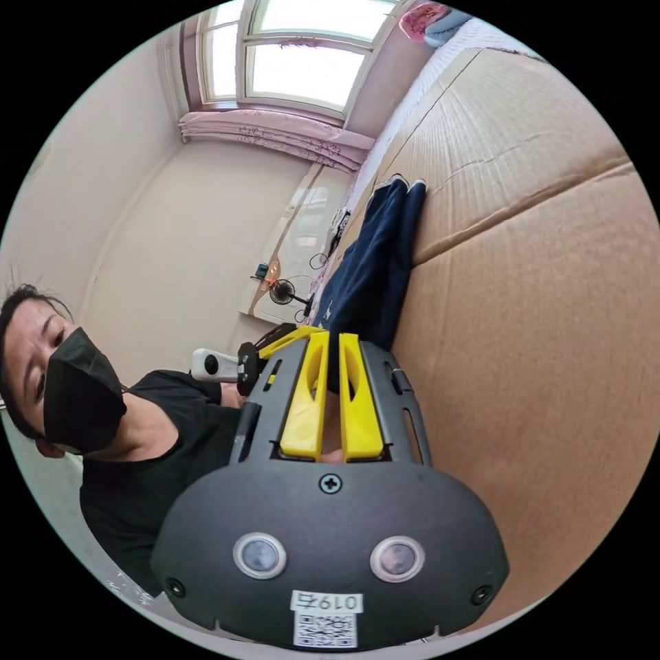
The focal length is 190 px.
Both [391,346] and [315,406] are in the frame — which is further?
[391,346]

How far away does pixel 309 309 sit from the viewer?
1210mm

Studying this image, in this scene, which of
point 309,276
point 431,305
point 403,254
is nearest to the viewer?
point 431,305

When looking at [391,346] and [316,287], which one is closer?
[391,346]

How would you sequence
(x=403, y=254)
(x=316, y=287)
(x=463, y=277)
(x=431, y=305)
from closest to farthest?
(x=463, y=277), (x=431, y=305), (x=403, y=254), (x=316, y=287)

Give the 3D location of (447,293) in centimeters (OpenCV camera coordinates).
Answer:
(8.6, -3.0, 12.3)

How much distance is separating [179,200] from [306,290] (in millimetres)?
1798

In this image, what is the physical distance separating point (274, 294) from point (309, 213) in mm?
974

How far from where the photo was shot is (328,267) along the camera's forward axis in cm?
110.7

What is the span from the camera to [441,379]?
109mm

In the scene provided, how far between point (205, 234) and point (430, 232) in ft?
6.629

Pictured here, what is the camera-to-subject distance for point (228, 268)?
150.5 cm

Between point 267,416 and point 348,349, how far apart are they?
0.186 ft

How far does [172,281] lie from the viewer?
138.6 cm

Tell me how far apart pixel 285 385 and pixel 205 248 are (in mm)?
1973

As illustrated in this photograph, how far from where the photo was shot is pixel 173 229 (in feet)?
4.488

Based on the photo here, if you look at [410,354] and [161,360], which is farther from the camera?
[161,360]

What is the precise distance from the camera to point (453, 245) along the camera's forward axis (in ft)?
0.408

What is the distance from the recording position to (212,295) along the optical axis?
1.474 metres

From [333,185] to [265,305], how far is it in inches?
57.51

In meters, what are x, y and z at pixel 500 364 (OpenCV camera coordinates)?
(0.084, 0.014, 0.072)

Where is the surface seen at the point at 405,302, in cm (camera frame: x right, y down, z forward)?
(7.4, -3.2, 17.7)

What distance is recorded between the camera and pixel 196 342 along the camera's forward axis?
143.5 centimetres
